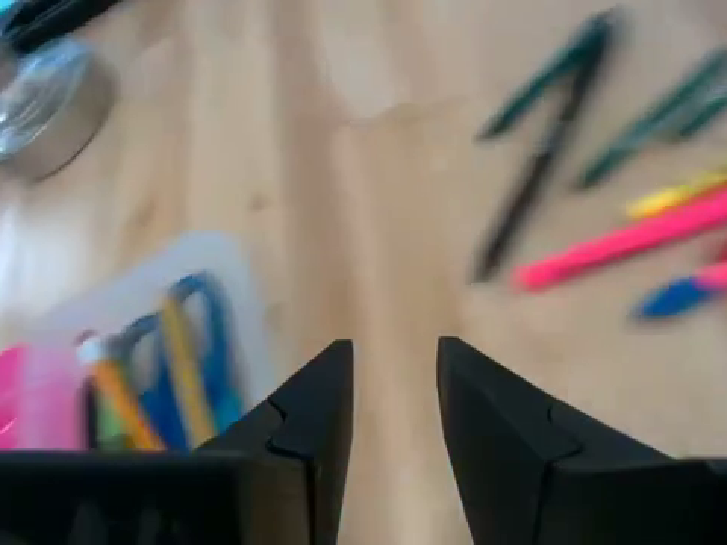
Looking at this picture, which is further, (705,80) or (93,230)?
(93,230)

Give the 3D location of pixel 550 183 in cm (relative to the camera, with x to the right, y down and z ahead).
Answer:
(8.3, -4.0, 22.1)

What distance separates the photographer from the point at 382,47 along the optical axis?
0.303 meters

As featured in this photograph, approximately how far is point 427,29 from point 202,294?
7.96 inches

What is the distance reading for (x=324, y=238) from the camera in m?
0.260

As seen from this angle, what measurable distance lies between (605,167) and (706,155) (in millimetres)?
38

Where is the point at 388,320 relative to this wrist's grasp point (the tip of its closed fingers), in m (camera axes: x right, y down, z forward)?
(0.004, 0.002, 0.116)

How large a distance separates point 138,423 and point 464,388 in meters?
0.181

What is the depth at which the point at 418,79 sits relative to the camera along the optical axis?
0.279 metres

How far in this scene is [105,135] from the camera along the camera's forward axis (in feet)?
1.285

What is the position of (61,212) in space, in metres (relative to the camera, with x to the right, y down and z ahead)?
(-0.233, -0.046, 0.371)

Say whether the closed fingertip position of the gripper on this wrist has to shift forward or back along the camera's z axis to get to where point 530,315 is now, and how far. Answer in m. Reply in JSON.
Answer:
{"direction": "forward", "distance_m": 0.092}

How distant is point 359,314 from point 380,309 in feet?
0.035

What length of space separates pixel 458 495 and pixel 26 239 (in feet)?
1.220

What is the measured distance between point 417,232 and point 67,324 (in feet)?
0.634

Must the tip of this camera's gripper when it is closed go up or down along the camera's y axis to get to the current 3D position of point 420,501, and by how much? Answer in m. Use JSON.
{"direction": "down", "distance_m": 0.068}

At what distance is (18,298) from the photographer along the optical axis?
0.347 meters

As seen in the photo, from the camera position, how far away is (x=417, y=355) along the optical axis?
0.213m

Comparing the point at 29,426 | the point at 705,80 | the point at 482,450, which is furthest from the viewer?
the point at 29,426

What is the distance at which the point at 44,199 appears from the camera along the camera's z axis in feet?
1.279

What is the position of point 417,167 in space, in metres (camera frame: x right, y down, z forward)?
(0.028, -0.054, 0.255)

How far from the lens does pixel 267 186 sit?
29.3 cm

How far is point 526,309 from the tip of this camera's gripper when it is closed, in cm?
11.1

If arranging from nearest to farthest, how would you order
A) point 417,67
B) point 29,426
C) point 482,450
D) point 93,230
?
point 482,450 → point 29,426 → point 417,67 → point 93,230

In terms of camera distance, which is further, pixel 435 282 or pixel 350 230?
pixel 350 230

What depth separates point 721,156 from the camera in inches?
7.77

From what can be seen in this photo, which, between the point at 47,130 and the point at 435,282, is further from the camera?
the point at 47,130
